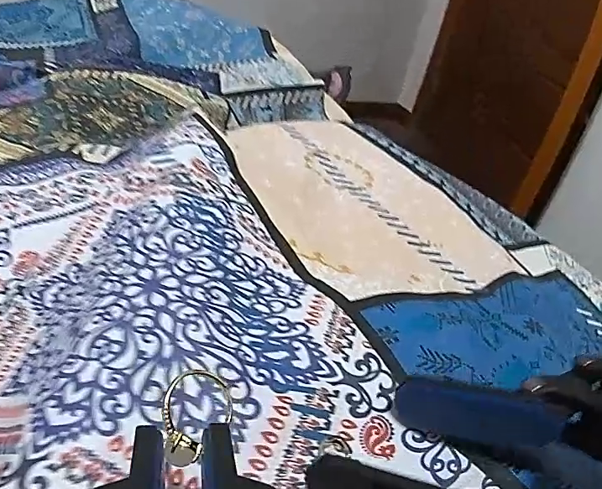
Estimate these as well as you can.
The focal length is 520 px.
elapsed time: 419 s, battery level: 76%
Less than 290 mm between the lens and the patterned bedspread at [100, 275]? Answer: yes
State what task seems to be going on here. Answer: The gripper seems to be picking up or holding a ring over the bed.
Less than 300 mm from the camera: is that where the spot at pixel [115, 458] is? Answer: yes
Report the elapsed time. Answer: The elapsed time is 419 s.
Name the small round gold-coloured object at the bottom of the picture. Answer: It is a gold-coloured ring.
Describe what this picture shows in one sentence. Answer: A gripper's dark jaws are at a gold-coloured ring above a colourful patchwork-patterned bedspread, with a brown wooden door in the background.
